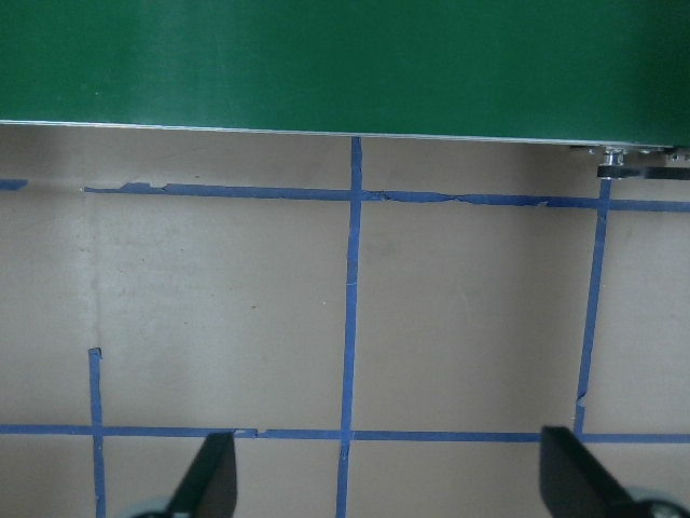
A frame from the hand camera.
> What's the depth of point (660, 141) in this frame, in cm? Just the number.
40.2
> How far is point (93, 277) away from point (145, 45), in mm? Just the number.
224
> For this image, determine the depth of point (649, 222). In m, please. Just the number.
0.489
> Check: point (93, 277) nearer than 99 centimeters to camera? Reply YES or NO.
YES.
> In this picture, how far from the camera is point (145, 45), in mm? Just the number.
379
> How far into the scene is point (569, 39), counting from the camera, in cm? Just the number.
39.4
